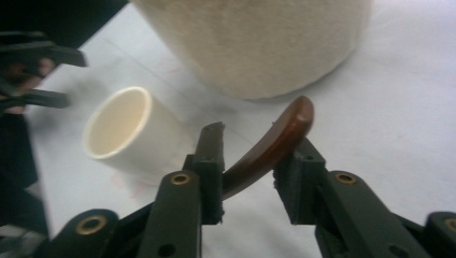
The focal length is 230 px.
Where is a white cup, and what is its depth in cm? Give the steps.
Position in the image: (137, 139)
Endpoints: (113, 167), (166, 108)
Apparent size = sqrt((166 - 113)**2 + (167 - 108)**2) = 79 px
Physical size ~ 5.7 cm
Distance = focal length * physical size / apparent size = 230 * 5.7 / 79 = 16.6 cm
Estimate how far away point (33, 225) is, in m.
0.432
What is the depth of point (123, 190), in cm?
23.1
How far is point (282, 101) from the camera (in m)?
0.204
